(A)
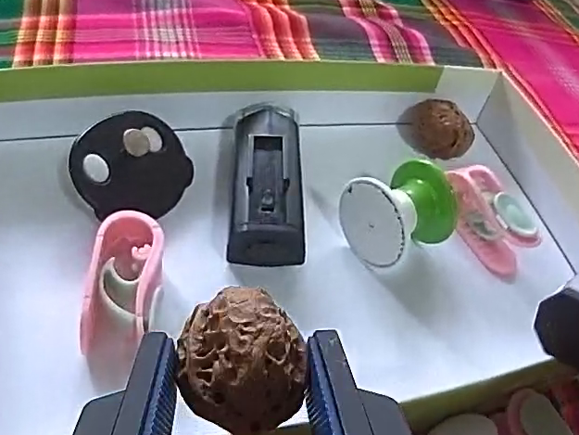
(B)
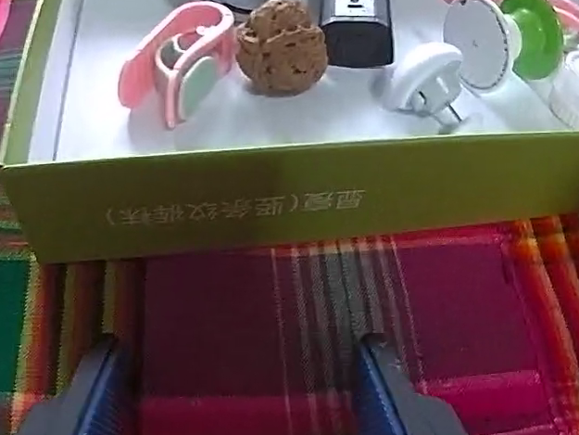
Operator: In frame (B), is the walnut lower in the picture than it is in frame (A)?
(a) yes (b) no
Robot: b
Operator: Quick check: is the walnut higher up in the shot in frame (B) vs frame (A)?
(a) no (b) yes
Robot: b
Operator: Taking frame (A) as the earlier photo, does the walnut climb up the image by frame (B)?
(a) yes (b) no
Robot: a
